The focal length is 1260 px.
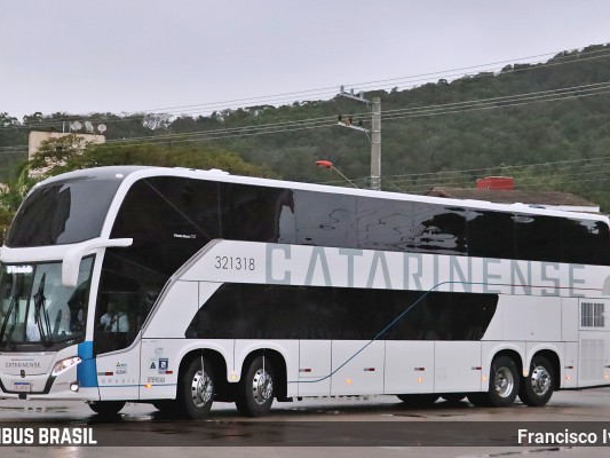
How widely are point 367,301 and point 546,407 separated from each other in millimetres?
6452

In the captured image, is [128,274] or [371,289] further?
[371,289]

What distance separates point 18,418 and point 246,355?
4196 mm

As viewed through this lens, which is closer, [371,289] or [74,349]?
[74,349]

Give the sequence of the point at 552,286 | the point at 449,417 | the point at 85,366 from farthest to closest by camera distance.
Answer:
1. the point at 552,286
2. the point at 449,417
3. the point at 85,366

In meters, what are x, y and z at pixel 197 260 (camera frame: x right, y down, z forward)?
(-1.85, 0.54, 21.71)

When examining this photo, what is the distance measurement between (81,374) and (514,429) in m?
7.07

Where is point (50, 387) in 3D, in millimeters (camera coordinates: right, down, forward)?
(-4040, 2521, 19999)

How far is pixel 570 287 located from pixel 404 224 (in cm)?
554

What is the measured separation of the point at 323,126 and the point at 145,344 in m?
57.3

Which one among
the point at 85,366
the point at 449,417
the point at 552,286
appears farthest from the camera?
the point at 552,286

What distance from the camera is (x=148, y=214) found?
68.9 feet

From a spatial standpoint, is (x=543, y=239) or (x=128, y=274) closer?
(x=128, y=274)

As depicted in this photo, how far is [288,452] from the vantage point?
1575cm

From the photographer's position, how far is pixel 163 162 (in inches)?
2488

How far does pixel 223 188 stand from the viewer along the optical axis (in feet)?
73.4

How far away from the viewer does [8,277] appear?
69.4 ft

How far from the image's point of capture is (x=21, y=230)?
70.6ft

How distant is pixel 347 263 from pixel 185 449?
367 inches

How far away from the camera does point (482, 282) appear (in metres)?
27.1

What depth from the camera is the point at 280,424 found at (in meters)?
20.9

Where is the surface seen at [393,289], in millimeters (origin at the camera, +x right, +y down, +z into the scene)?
(1764, 1203, 25258)

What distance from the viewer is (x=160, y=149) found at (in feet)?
217
